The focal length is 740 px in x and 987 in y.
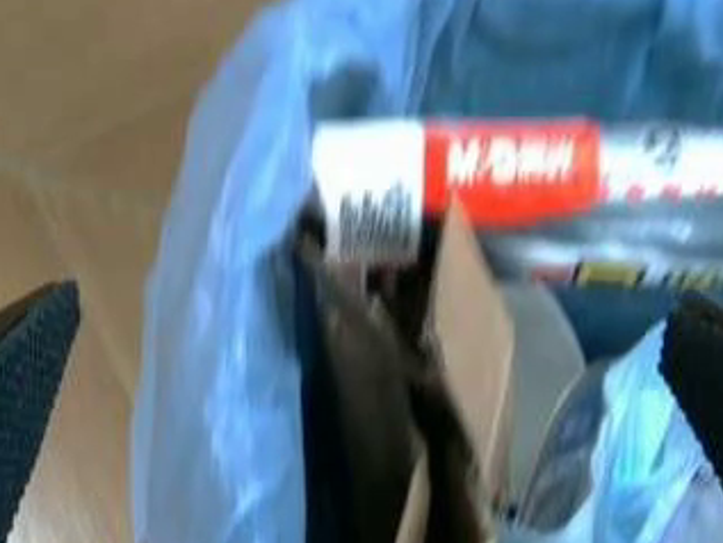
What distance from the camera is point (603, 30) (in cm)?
20.8

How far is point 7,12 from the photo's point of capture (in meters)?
0.43

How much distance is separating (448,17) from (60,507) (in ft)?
0.85

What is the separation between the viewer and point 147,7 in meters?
0.45

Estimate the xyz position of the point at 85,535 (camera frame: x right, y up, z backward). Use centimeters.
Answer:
(-13.1, -9.3, -33.8)

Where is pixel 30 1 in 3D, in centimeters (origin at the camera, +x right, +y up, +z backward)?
(-19.9, 12.2, -43.3)

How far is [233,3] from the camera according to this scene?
0.47 metres

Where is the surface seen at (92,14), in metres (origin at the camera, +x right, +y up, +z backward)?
(-0.164, 0.117, -0.441)

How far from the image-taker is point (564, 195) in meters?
0.17

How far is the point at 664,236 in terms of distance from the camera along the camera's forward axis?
17.6 cm

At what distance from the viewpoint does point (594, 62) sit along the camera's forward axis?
213mm

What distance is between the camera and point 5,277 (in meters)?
0.37

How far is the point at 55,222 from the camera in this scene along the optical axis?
0.39 metres

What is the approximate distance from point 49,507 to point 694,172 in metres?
0.30
